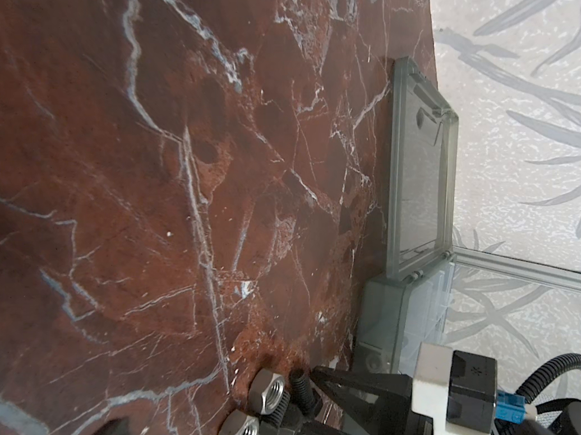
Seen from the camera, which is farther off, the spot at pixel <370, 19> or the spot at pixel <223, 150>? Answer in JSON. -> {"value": "spot at pixel <370, 19>"}
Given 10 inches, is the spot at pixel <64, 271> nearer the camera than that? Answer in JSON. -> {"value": true}
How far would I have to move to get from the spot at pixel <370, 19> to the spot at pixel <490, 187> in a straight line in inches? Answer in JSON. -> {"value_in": 20.8}
